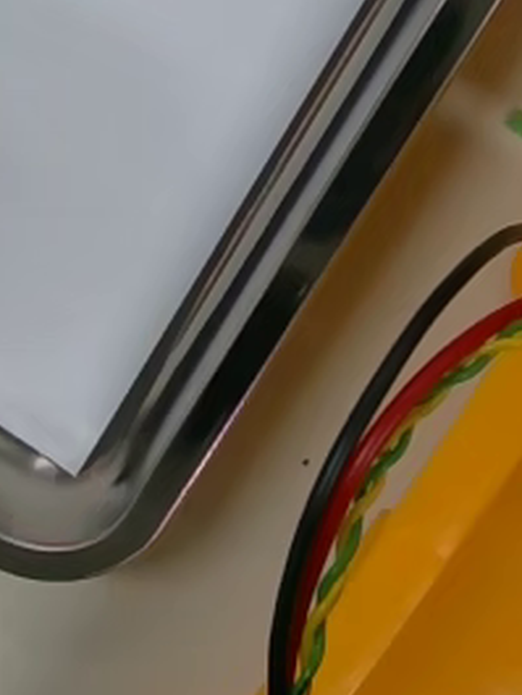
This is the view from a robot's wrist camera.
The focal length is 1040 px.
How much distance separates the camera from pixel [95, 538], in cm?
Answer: 28.2cm or so.
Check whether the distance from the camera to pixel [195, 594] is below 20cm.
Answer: no
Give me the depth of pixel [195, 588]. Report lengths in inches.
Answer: The camera is 12.5in from pixel [195, 588].
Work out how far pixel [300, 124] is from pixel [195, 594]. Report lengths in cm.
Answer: Estimated: 14.5cm.
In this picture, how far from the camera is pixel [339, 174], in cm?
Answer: It's about 24.4cm away.
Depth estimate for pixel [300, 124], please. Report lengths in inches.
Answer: The camera is 10.2in from pixel [300, 124].
